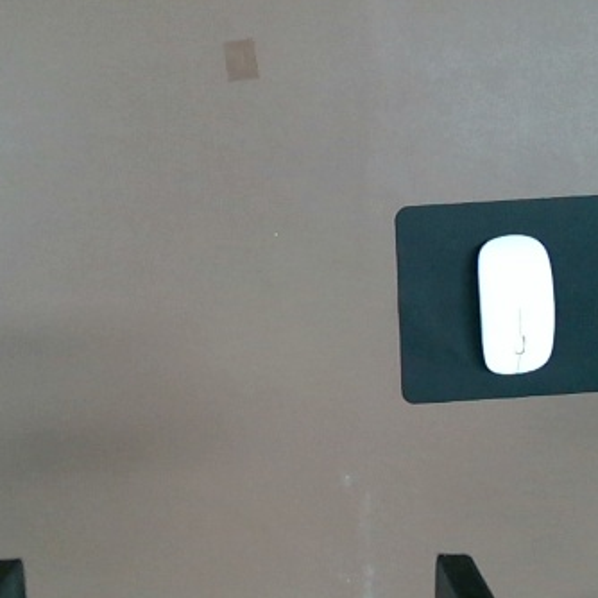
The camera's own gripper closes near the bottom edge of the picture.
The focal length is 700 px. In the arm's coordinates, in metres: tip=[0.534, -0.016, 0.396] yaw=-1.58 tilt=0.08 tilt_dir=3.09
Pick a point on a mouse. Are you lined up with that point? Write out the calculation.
Mouse: at (516, 281)
Spot straight below the gripper: (266, 303)
Gap right in the picture ≈ 0.198 m
Gap up in the picture ≈ 0.015 m
Picture right, in the arm's axes = (cos(yaw), sin(yaw)) = (cos(-1.58), sin(-1.58)) = (-0.009, -1.000)
Picture up, in the arm's axes = (-sin(yaw), cos(yaw)) = (1.000, -0.009)
Move = gap right * picture right + gap up * picture up = 0.198 * (-0.009, -1.000) + 0.015 * (1.000, -0.009) = (0.013, -0.198) m
Goal = tip + move = (0.534, -0.016) + (0.013, -0.198) = (0.547, -0.214) m
Distance to move = sqrt(0.013^2 + (-0.198)^2) = 0.198 m
Lined up (within 0.02 m)? 0.198 >= 0.02, so no
